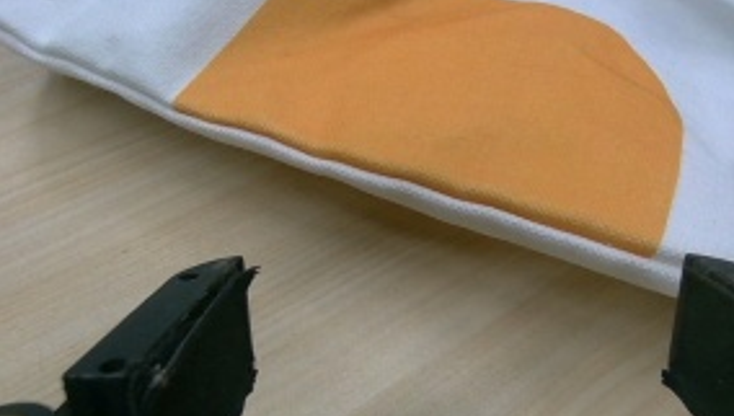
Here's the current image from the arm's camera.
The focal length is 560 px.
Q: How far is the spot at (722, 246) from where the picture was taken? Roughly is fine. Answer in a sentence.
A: Measured from the camera, the spot at (722, 246) is 11 cm away.
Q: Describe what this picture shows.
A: A white piece of fabric with an orange printed shape and a piped edge lies on a pale wood-look surface, with two dark gripper fingers in the foreground.
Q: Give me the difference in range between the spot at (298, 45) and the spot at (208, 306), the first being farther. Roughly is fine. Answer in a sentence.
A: The spot at (298, 45) is more remote from the camera than the spot at (208, 306) by 9 cm.
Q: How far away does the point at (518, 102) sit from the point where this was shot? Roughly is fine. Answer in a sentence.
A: The distance between the lens and the point at (518, 102) is 15 cm.
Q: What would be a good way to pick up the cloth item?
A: Pinch it gently by its edge
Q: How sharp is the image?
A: Slightly soft and low-resolution
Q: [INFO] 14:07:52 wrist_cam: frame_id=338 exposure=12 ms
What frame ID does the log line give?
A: The frame ID in the log line is 338.
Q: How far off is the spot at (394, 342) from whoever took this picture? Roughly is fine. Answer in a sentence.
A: The z-distance from the camera to the spot at (394, 342) is 14 cm.
